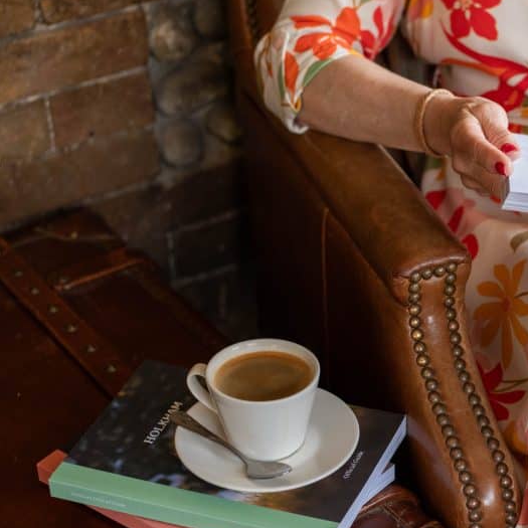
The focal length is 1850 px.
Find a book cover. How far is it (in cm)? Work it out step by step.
Position in the image: (185, 498)
Opposite edges: (70, 452), (367, 498)
Size in pixels = √((367 - 70)² + (498 - 452)²) = 301 px
Real size ≈ 24.6 cm
Depth = focal length · real size / size in pixels = 1850 · 24.6 / 301 = 151.2 cm
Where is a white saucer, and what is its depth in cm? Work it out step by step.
Position in the image: (306, 461)
Opposite edges: (182, 461), (357, 436)
Size in pixels = √((357 - 182)² + (461 - 436)²) = 177 px
Real size ≈ 14.7 cm
Depth = focal length · real size / size in pixels = 1850 · 14.7 / 177 = 153.6 cm
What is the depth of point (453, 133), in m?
1.567
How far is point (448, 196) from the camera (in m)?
1.770
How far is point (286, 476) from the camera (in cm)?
151.5
